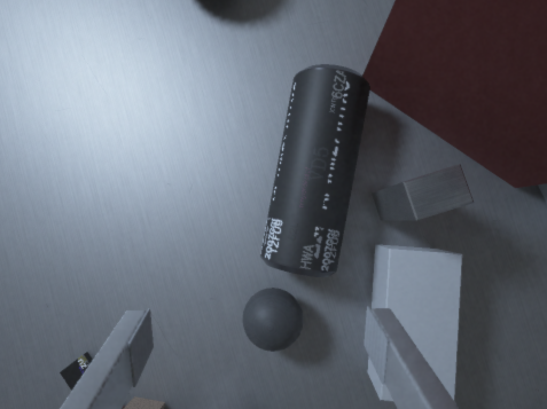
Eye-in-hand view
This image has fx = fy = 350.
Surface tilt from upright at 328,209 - 63 degrees
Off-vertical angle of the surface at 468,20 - 0 degrees
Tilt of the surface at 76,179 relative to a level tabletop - 0 degrees
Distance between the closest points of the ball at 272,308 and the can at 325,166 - 1.7 cm
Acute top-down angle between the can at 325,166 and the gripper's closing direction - 79 degrees
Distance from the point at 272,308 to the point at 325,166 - 9.8 cm
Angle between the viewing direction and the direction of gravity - 5 degrees
